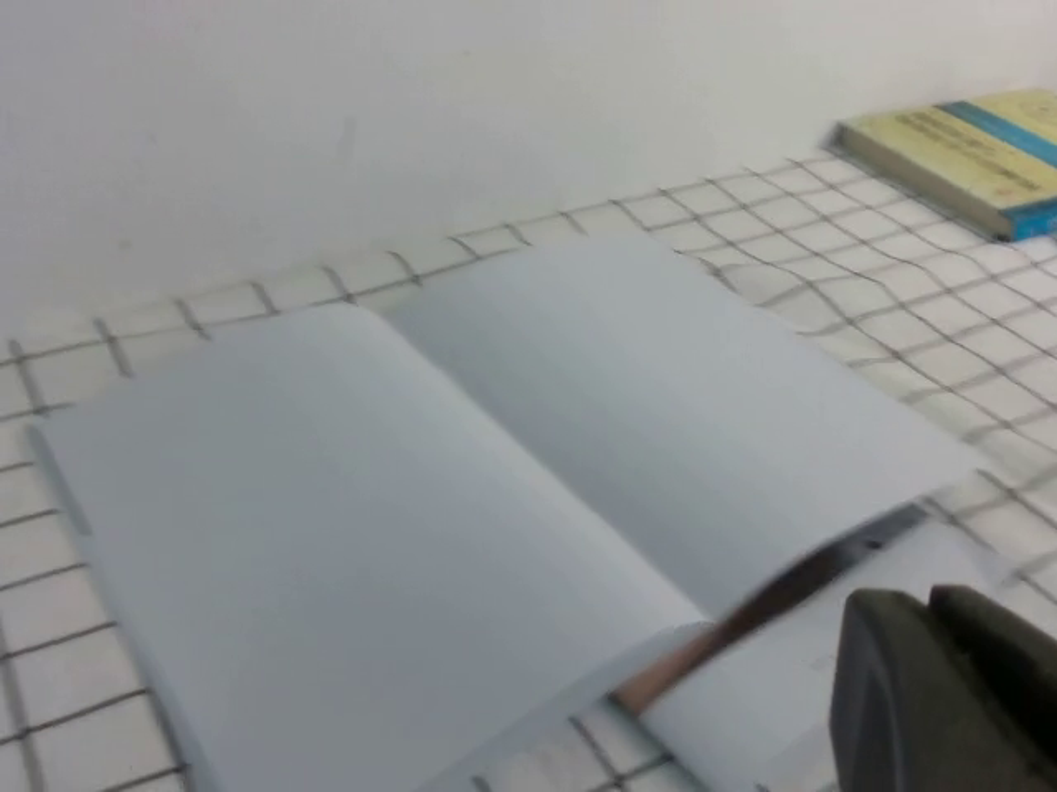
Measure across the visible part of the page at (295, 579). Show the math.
Actual size ~ 21.3 cm
Opposite edges: (138, 656), (536, 462)
Size in the image = sqrt((536 - 138)**2 + (656 - 462)**2) = 443 px
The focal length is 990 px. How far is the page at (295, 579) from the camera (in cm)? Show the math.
Distance from the camera = focal length * actual size / size in the image = 990 * 21.3 / 443 = 47.6 cm
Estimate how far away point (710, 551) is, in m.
0.474
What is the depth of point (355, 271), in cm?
67.1
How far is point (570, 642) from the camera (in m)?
0.438
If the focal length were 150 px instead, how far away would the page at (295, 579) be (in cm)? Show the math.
Distance from the camera = focal length * actual size / size in the image = 150 * 21.3 / 443 = 7.2 cm
